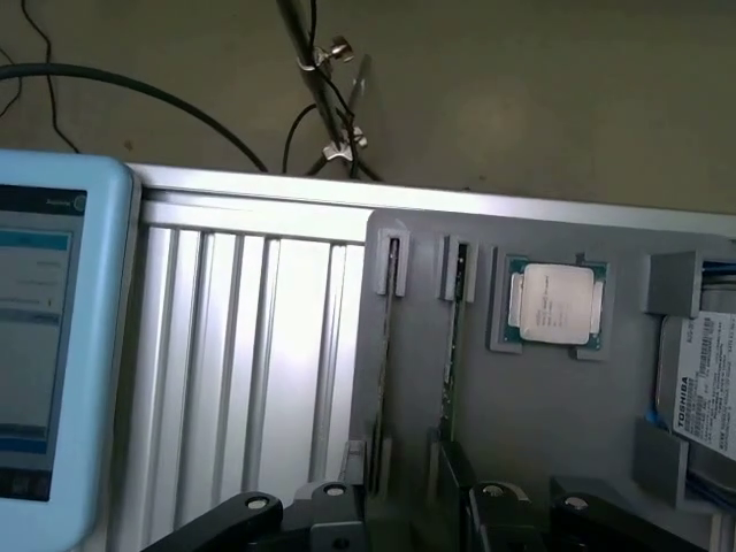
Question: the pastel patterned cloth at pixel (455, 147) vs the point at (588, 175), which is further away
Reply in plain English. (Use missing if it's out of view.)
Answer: missing

